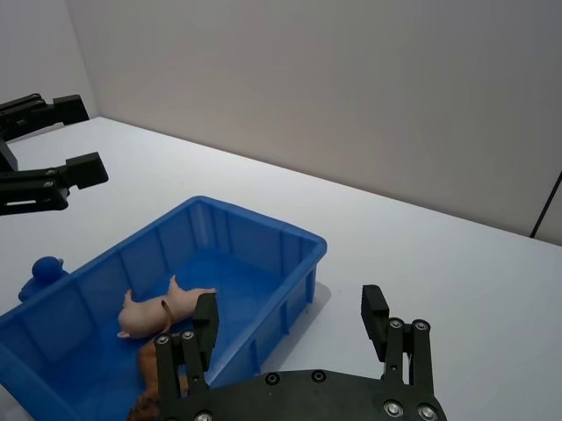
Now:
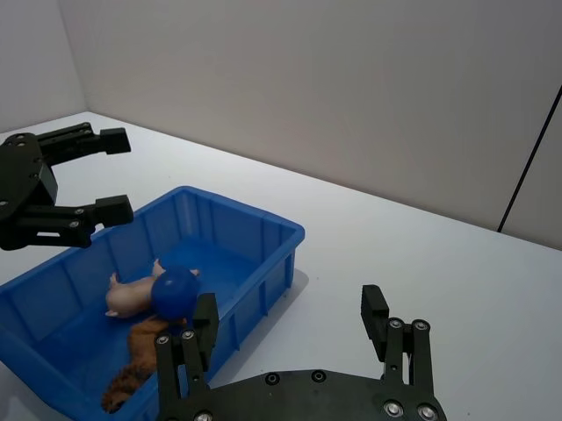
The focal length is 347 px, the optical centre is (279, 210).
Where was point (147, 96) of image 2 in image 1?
[160, 102]
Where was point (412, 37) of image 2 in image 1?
[437, 32]
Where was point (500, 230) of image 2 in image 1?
[533, 235]
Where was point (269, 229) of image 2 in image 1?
[288, 241]
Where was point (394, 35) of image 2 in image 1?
[418, 31]
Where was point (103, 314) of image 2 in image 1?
[115, 335]
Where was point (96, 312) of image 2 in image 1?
[109, 333]
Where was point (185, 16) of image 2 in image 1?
[197, 18]
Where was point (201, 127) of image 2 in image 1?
[215, 132]
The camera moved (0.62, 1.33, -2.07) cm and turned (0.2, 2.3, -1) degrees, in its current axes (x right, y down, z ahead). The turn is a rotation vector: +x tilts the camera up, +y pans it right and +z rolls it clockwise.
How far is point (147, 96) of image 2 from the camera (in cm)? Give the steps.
In image 1: (160, 102)
Lens distortion: small
With the camera's turn undone = (160, 102) rotated by (-0.2, -2.3, 1) degrees = (146, 100)
Shift in y = 100 - 96 = 4 px, too small to triangulate
Depth by eye ~ 73.8 cm
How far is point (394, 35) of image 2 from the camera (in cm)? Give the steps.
In image 1: (418, 31)
Lens distortion: small
With the camera's turn undone = (418, 31) rotated by (-0.2, -2.3, 1) degrees = (405, 38)
Shift in x = 405 - 394 = 11 px
Pixels from centre = 405 - 279 = 126 px
Depth = (focal length * move right - pixels from centre * move ahead) / shift = (347 * 0.62 - 126 * (-2.07)) / 11 = (215.14 - (-260.82)) / 11 = 475.96 / 11 = 43.3 cm
